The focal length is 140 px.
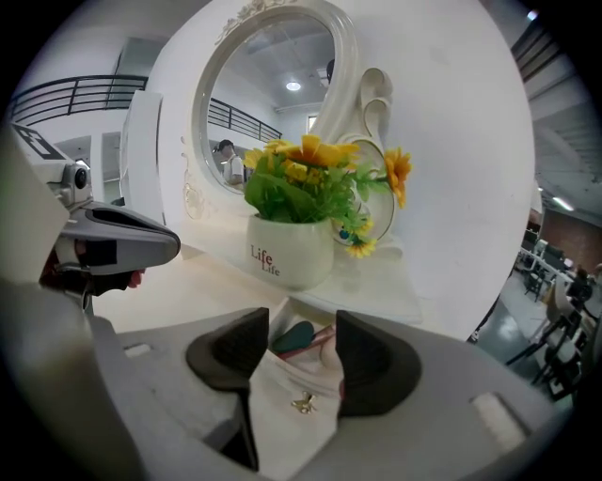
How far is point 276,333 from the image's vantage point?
15.3cm

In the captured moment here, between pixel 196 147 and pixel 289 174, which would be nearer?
pixel 289 174

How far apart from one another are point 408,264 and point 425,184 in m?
0.148

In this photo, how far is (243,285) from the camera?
300mm

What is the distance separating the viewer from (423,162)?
0.544 ft

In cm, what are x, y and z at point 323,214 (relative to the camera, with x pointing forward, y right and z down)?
(14.6, 2.2, -2.8)

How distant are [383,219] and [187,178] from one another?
604mm

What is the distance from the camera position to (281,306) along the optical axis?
0.532ft

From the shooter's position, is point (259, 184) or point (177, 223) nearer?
point (259, 184)

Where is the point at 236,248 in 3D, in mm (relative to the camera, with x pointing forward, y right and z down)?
(270, -131, 14)

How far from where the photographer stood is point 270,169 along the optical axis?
12.9 cm

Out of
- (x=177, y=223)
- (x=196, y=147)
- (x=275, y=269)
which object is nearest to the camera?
(x=275, y=269)

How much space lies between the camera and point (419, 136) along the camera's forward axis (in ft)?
0.504

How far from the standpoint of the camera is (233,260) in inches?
8.84

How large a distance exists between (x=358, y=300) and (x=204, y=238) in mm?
367

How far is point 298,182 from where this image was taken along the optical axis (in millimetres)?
137

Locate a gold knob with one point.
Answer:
[304, 404]

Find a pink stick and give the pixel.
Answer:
(323, 337)

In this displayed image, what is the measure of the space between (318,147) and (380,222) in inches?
6.67

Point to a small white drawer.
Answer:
(293,381)
